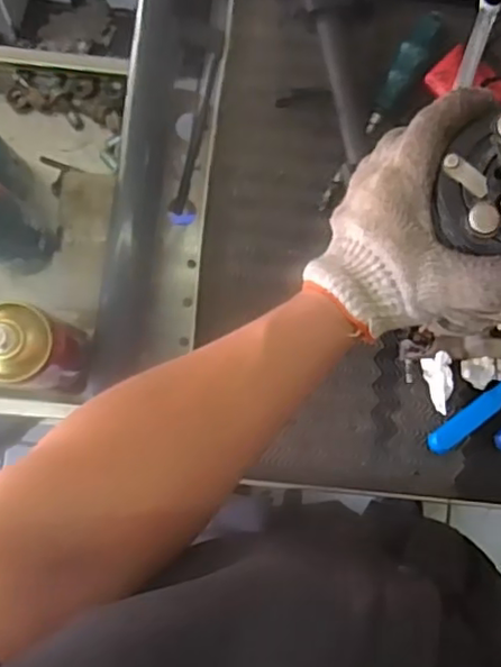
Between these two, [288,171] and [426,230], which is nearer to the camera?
[426,230]

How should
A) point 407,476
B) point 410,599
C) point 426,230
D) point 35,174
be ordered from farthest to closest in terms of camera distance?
point 35,174
point 407,476
point 426,230
point 410,599

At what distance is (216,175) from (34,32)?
1.134 m

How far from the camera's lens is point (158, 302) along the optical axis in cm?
68.6

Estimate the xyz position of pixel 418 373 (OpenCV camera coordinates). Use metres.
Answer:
(0.148, 0.035, 0.605)

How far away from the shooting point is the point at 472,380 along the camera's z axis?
59.3 centimetres

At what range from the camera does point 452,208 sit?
423 mm

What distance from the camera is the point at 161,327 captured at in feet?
2.237

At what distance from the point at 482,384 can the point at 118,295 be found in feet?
1.100

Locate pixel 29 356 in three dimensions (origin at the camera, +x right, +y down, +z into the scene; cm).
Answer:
(-16.4, 1.8, 54.5)

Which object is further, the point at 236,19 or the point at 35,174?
the point at 35,174

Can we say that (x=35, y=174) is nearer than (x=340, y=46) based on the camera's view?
No

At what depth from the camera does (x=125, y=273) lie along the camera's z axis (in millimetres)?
654

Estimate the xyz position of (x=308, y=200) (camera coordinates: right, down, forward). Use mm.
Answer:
(51, -115, 616)

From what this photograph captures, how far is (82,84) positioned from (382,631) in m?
0.631

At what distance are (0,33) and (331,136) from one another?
1184 mm

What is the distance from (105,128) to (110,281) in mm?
180

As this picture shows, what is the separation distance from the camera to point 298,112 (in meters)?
0.627

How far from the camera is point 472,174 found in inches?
16.68

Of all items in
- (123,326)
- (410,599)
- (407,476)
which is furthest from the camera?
(123,326)

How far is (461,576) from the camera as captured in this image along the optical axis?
46.3 cm

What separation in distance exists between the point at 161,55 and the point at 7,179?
18.5 cm

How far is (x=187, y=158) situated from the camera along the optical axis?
0.729 metres
